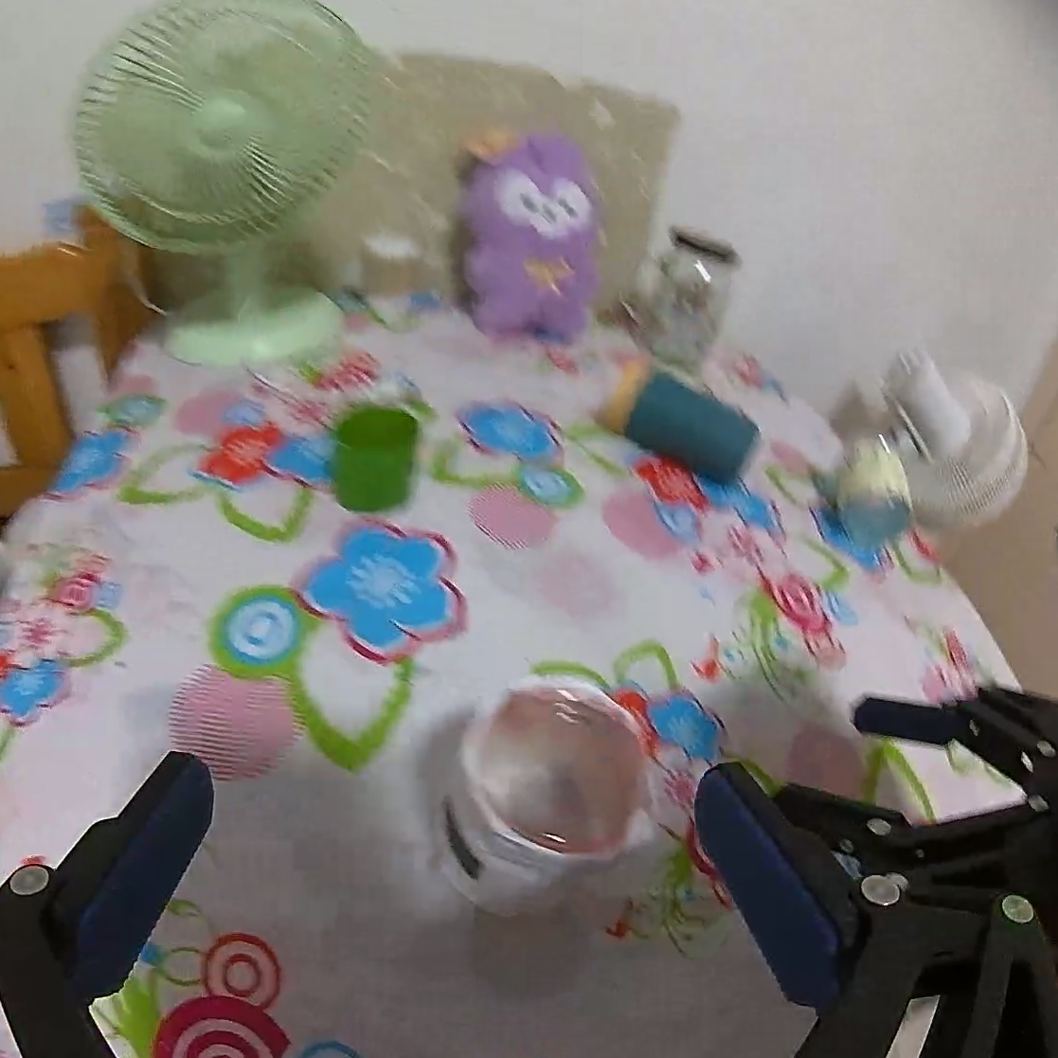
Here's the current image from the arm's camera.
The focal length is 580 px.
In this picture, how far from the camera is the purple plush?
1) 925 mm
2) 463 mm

2) 463 mm

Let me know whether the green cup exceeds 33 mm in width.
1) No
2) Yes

2) Yes

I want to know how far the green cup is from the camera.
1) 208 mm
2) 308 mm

2) 308 mm

